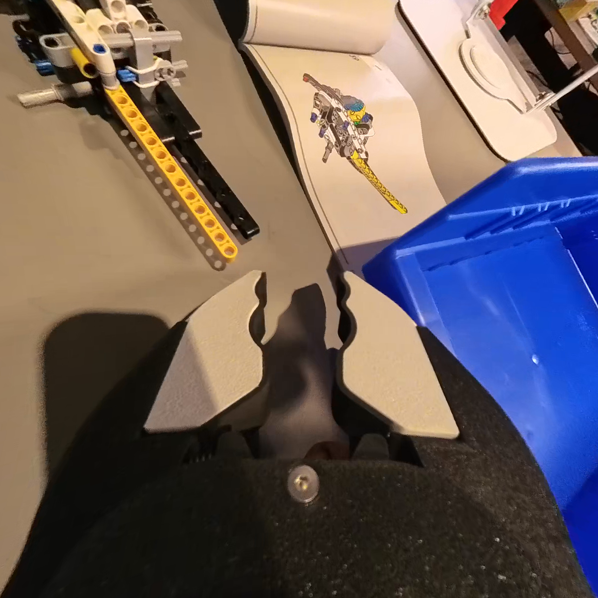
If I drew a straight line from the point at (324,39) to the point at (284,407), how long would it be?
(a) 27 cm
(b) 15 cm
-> (a) 27 cm
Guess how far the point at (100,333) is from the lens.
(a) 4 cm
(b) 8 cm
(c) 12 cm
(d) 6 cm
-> (c) 12 cm
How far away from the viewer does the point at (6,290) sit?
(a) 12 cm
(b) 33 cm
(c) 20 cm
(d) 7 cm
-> (a) 12 cm
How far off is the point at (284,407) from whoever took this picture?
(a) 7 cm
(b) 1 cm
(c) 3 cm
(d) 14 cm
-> (d) 14 cm
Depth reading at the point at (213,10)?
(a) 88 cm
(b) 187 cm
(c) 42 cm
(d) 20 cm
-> (d) 20 cm
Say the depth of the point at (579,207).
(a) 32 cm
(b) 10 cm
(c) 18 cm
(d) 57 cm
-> (c) 18 cm
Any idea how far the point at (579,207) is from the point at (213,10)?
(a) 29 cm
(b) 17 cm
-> (a) 29 cm
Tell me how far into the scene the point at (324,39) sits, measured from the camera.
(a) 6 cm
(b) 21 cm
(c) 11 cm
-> (b) 21 cm
